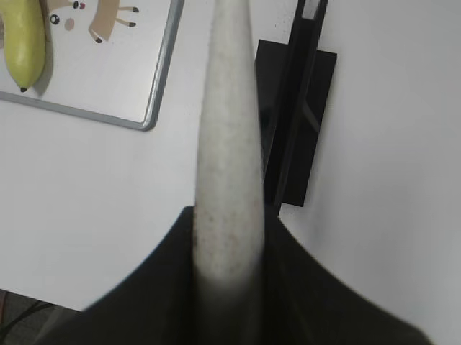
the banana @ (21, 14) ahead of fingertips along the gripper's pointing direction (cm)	27.5
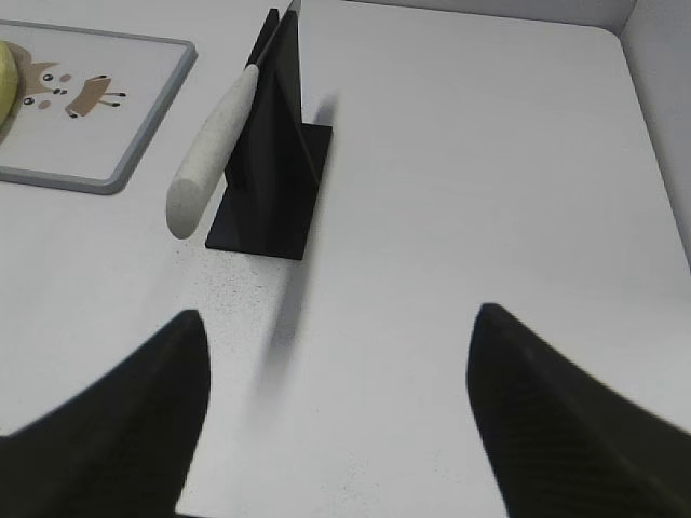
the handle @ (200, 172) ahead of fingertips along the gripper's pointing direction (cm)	15.6
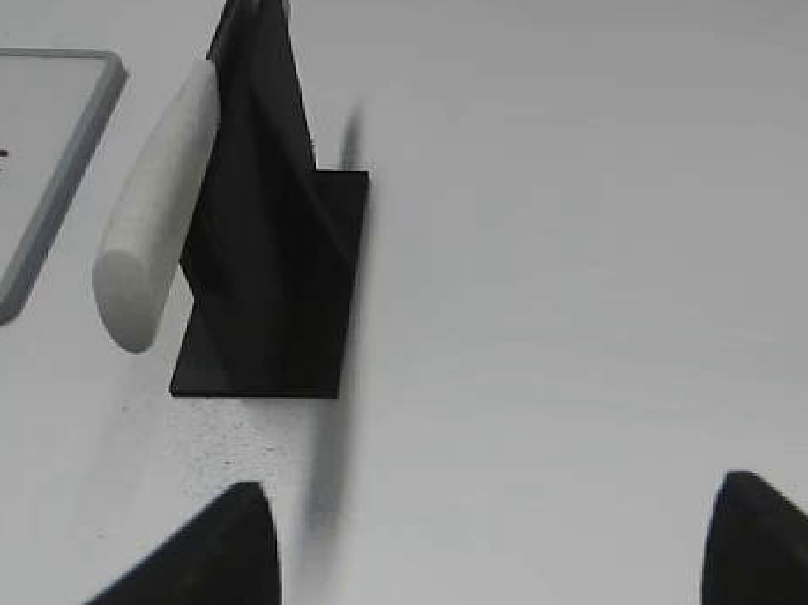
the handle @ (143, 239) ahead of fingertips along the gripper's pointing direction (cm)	15.6
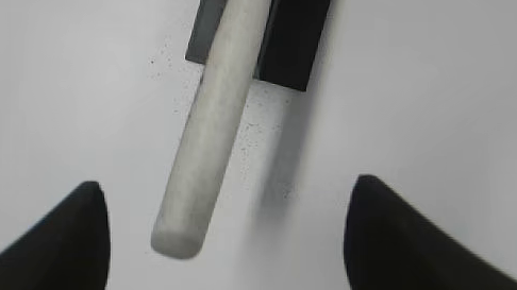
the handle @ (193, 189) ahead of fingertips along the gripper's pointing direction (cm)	4.5
